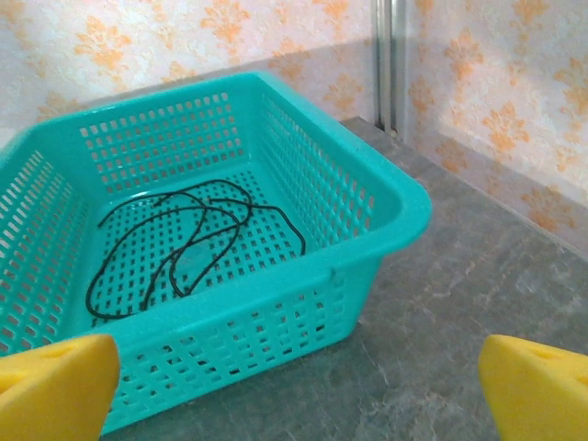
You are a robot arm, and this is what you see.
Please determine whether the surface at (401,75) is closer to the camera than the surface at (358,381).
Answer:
No.
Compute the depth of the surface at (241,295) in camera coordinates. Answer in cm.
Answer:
13.4 centimetres.
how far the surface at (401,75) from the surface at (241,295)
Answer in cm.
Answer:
45.9 centimetres.
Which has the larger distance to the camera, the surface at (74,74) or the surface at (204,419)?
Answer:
The surface at (74,74).
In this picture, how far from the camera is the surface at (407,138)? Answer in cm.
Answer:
54.0 centimetres.
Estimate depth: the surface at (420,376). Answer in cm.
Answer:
20.6 centimetres.
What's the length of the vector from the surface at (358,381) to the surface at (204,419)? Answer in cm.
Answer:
9.1 centimetres.
